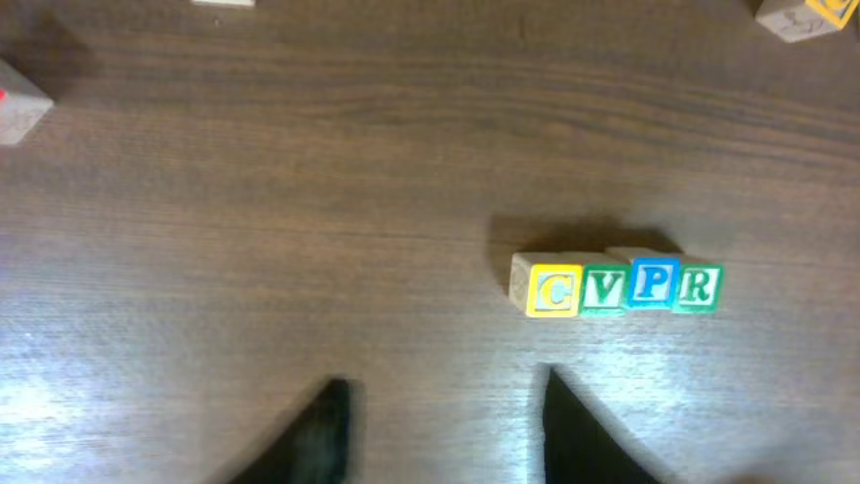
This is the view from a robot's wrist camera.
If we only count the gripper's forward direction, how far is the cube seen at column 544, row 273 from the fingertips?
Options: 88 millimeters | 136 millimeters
136 millimeters
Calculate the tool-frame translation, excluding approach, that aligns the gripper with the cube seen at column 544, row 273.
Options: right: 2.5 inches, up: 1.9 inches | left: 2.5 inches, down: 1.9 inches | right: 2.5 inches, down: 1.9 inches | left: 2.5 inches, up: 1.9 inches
right: 2.5 inches, down: 1.9 inches
